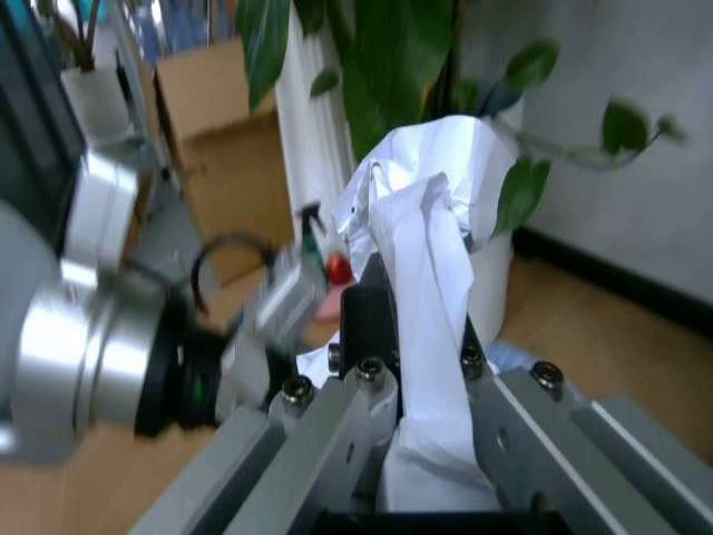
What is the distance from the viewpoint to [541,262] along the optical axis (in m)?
1.05

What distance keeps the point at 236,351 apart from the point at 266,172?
1.02 m

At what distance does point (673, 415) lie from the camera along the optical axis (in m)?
0.66

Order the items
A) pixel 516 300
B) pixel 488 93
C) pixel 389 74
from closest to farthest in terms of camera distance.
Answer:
pixel 389 74 → pixel 488 93 → pixel 516 300

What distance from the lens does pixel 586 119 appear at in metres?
0.86

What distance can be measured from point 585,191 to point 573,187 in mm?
31

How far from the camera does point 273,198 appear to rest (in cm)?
122.6

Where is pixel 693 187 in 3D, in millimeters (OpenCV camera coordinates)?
(691, -127, 722)

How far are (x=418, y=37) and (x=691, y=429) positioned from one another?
0.70 meters

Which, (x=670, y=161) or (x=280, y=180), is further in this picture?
(x=280, y=180)

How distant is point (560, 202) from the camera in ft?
3.16

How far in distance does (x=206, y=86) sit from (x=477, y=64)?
2.578 ft

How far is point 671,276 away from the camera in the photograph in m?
0.79

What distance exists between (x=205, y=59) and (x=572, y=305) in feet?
3.59

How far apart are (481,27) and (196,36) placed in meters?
1.03

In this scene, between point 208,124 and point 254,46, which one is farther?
point 208,124

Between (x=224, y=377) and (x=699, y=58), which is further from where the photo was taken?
(x=699, y=58)

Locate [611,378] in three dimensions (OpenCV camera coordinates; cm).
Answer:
(53.3, 16.7, 73.6)

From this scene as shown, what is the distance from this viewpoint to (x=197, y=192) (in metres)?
1.09

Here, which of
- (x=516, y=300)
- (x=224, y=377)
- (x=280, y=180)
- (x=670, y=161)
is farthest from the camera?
(x=280, y=180)

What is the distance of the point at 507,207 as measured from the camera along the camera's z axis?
513mm

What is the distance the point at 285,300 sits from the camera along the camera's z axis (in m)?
0.22

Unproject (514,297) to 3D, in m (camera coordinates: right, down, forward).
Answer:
(0.432, 0.053, 0.964)
